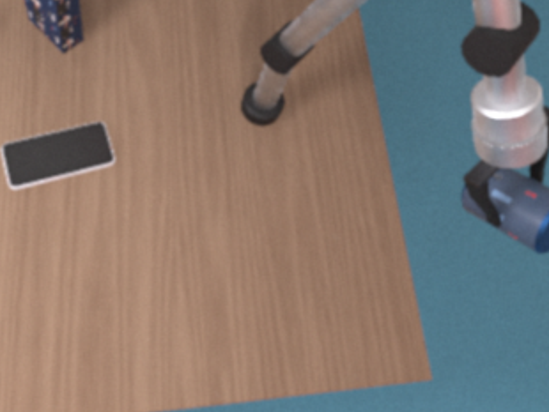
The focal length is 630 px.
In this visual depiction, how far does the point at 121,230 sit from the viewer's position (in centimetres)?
91.9

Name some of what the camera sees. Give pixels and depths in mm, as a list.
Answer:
- phone (57, 154): 922 mm

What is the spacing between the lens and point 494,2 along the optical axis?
54.1cm

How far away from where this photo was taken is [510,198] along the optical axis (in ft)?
2.434

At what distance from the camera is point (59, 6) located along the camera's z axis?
2.824 ft

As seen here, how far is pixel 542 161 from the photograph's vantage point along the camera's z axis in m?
0.746

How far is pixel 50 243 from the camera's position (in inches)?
35.15

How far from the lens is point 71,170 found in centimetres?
92.0

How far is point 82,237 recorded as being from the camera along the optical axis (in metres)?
0.904
